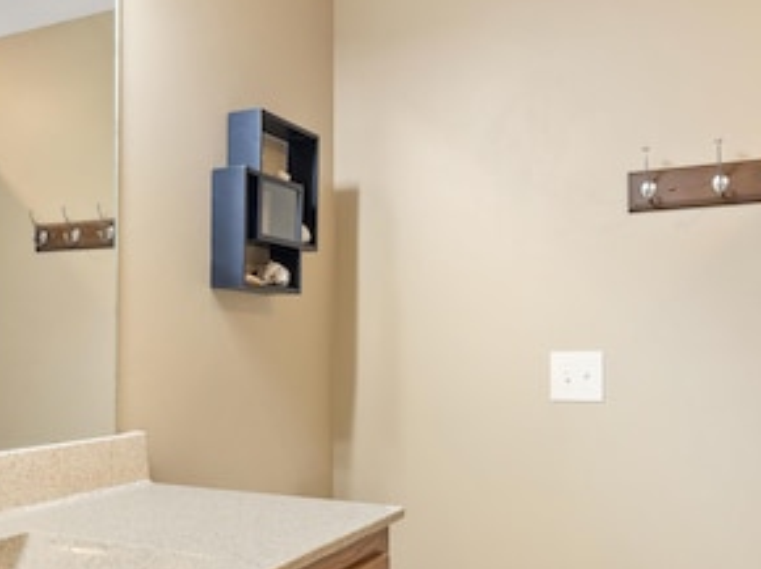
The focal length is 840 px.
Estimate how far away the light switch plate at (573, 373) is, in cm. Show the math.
Opposite edges: (549, 376), (604, 376)
Real span: about 13.8 cm
Span in the image = 604 - 549 = 55 px
Depth = focal length * real span / span in the image = 840 * 13.8 / 55 = 210.8 cm
